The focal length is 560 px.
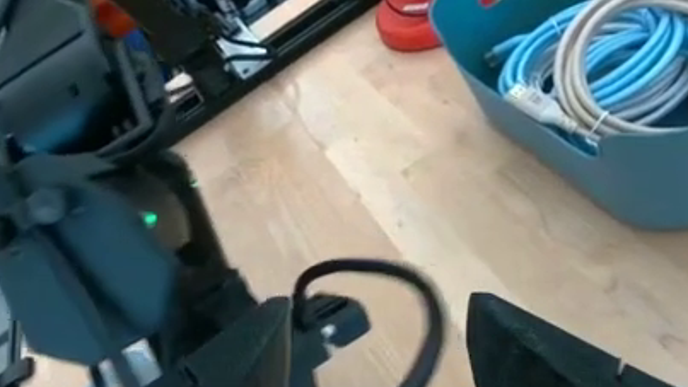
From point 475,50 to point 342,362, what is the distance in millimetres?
310

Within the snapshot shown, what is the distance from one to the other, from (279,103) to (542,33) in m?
0.35

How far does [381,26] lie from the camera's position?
69.0 cm

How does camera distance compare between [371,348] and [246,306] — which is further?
[371,348]

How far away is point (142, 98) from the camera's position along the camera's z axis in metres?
0.24

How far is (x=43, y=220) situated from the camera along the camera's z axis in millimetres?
189

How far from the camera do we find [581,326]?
0.38 meters

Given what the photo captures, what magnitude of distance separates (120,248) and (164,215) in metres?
0.04

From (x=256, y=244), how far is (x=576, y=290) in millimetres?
307

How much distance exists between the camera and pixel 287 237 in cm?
55.3

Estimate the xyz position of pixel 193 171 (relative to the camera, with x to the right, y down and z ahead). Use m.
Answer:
(-0.195, -0.028, 0.710)

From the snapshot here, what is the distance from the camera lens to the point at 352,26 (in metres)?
0.78

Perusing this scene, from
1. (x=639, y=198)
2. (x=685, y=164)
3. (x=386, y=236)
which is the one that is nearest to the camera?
(x=685, y=164)

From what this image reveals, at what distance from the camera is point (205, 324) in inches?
10.58

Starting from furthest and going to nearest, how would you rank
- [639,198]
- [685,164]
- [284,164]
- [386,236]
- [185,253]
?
[284,164], [386,236], [639,198], [685,164], [185,253]

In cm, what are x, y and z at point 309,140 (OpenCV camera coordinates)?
(-4.0, -6.1, 64.4)

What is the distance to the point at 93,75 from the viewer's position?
0.807 feet

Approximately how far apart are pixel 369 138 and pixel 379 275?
0.18m

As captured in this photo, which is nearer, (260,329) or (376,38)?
(260,329)

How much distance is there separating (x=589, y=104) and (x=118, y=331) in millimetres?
341

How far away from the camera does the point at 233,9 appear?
226.8 cm

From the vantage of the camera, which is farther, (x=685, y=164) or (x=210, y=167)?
(x=210, y=167)

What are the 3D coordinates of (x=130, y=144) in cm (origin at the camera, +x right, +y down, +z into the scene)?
(-9.2, -2.1, 23.5)
